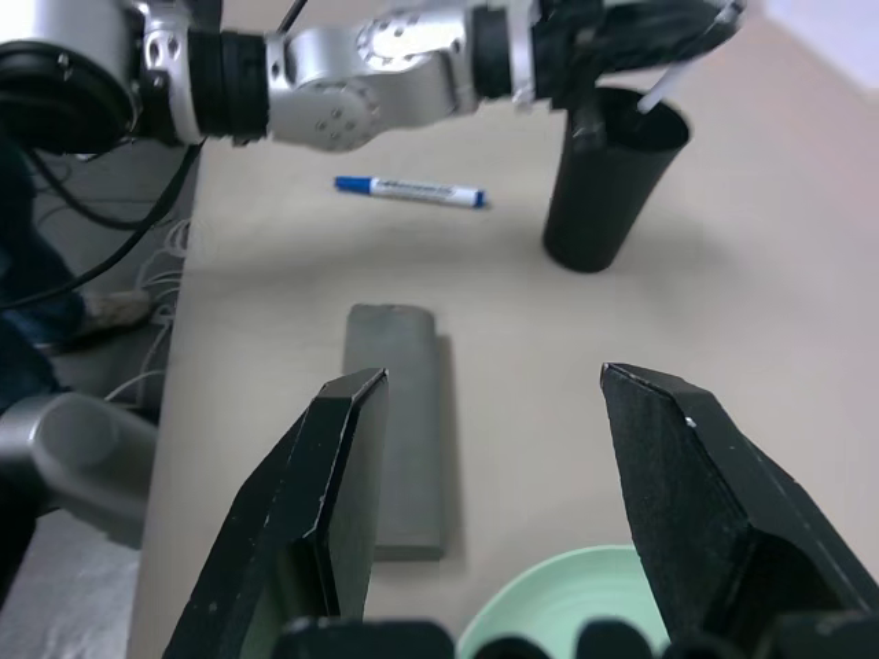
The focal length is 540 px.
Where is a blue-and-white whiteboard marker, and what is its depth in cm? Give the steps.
Pixel: (449, 195)
Edges: (335, 181), (485, 199)
Size in the image = sqrt((485 - 335)**2 + (199 - 181)**2) = 151 px
True size ~ 11.7 cm
Distance from the camera = focal length * true size / size in the image = 540 * 11.7 / 151 = 41.8 cm
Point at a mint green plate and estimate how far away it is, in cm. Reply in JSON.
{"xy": [578, 586], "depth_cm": 24.5}
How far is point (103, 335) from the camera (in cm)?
100.4
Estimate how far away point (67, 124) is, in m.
0.25
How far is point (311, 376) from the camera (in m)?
0.32
